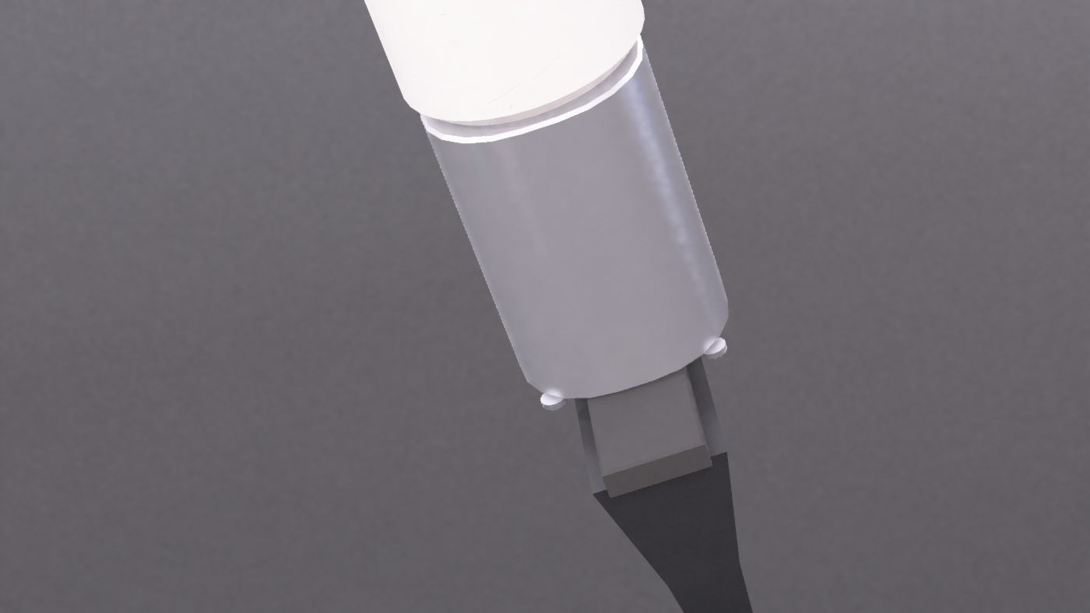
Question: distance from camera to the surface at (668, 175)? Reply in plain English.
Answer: Around 16.1 inches.

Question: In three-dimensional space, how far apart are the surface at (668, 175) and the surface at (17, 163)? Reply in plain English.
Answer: I'd say 44.5 inches.

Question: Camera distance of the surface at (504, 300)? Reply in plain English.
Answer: It's about 16.5 inches away.

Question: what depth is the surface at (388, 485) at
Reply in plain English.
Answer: Approximately 41.5 inches.

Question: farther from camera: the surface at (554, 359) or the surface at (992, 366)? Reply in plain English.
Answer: That's the surface at (992, 366).

